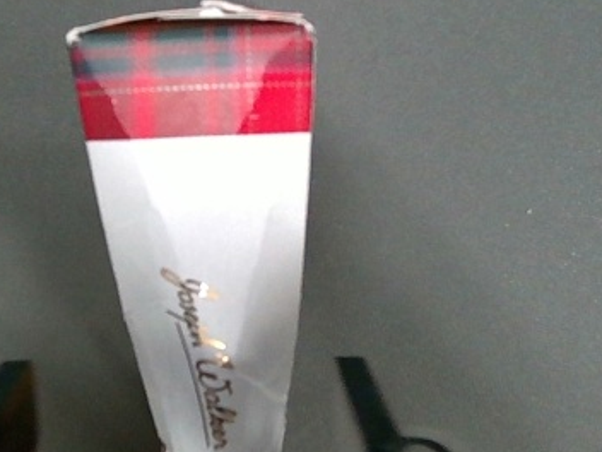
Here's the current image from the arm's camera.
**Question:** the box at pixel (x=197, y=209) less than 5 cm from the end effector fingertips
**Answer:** no

